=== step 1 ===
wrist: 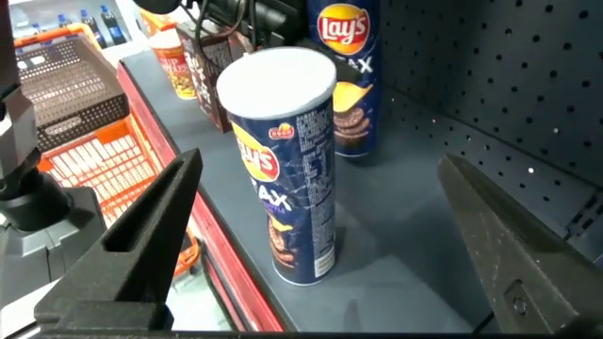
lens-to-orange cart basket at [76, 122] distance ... 711 mm
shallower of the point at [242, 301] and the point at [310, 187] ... the point at [310, 187]
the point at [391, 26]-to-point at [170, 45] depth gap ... 120 mm
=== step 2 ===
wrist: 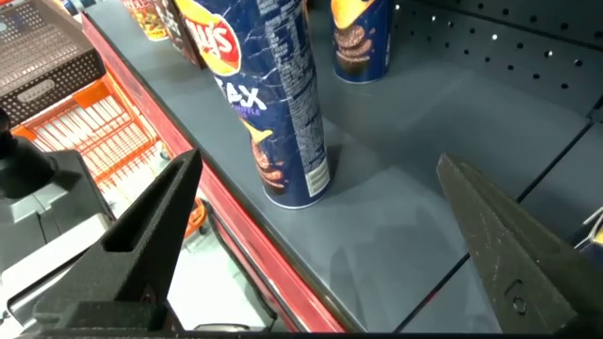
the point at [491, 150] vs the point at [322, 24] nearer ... the point at [491, 150]
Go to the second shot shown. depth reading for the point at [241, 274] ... 1140 mm
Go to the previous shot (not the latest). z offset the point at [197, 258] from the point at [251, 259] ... 868 mm
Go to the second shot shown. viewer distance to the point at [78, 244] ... 422 mm
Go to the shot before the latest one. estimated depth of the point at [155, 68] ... 682 mm
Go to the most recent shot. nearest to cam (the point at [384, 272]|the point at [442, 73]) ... the point at [384, 272]
